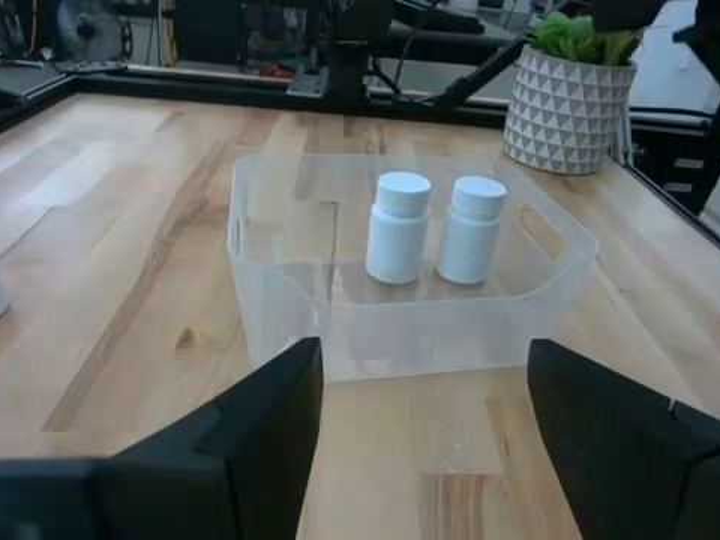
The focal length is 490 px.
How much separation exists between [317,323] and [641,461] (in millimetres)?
184

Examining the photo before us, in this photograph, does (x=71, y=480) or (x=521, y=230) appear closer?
(x=71, y=480)

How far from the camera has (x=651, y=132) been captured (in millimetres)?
686

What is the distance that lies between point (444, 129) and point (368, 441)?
0.513 metres

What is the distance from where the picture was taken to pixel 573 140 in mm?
548

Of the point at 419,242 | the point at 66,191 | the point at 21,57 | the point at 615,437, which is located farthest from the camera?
the point at 21,57

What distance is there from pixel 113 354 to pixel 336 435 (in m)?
0.137

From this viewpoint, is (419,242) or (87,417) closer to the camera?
(87,417)

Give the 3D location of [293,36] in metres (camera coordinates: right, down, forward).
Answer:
(-0.464, -1.638, 3.439)

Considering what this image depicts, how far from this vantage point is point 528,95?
55.7 centimetres

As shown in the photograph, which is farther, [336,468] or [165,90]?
[165,90]

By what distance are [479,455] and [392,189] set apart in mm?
167

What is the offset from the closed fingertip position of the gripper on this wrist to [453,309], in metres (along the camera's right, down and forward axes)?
(0.033, 0.000, 0.141)

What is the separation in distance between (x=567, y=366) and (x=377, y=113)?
63.2 centimetres

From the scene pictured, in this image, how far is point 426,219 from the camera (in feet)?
1.098

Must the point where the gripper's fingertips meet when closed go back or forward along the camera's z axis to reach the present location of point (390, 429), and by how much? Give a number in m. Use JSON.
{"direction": "forward", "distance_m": 0.135}

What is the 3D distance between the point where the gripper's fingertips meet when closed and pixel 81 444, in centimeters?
19.7

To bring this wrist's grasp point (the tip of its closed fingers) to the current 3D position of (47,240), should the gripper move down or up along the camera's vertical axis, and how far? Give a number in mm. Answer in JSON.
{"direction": "up", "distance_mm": 42}

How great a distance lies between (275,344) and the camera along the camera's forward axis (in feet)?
0.832

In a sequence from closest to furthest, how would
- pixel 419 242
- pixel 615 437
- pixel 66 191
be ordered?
pixel 615 437, pixel 419 242, pixel 66 191

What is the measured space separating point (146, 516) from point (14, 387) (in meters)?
0.269

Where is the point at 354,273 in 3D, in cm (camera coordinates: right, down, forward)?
(-0.3, 0.3, 36.2)

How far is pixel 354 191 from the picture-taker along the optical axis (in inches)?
14.95

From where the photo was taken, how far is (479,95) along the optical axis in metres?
0.765

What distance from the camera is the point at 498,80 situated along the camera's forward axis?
771 millimetres

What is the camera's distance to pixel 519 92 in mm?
571

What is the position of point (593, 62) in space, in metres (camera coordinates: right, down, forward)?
(0.260, -0.231, 0.527)
